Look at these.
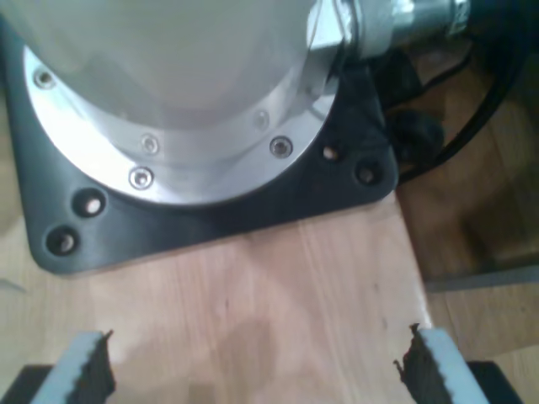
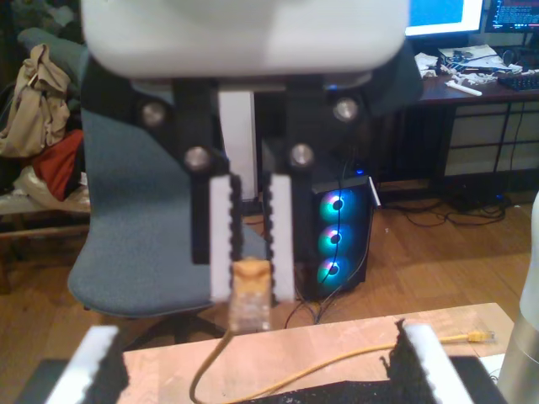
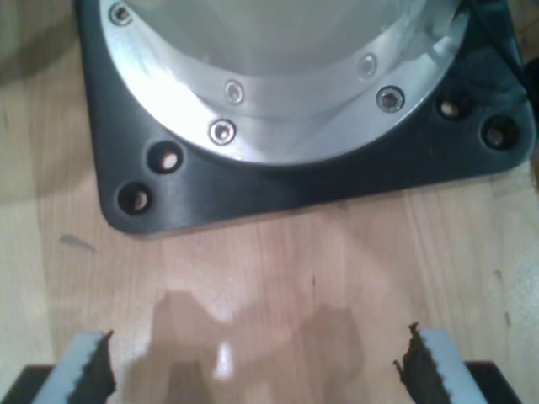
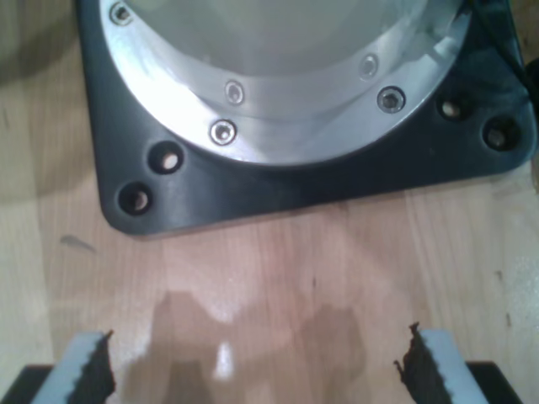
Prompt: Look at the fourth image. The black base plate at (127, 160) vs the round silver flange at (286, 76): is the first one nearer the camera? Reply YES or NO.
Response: NO

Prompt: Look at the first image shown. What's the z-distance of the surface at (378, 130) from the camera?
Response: About 21.0 centimetres

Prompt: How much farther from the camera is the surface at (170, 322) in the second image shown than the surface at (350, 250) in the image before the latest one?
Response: 162.0 centimetres

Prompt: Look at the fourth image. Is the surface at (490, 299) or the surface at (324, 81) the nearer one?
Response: The surface at (324, 81)

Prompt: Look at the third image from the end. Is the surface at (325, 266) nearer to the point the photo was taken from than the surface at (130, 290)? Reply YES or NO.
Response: NO

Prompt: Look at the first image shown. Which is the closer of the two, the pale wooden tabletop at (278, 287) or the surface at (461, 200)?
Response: The pale wooden tabletop at (278, 287)

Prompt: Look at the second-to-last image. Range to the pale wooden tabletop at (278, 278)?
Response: About 17.3 centimetres

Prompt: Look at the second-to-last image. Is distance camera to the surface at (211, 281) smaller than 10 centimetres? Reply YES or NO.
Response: NO

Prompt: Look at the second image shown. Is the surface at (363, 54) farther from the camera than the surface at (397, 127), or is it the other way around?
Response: The surface at (397, 127)

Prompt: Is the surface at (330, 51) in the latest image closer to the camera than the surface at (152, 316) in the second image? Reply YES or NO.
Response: YES

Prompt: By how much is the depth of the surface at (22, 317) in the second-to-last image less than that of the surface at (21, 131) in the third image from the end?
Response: 151.6 centimetres

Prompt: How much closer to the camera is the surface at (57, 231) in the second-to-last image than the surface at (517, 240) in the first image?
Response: 85.0 centimetres

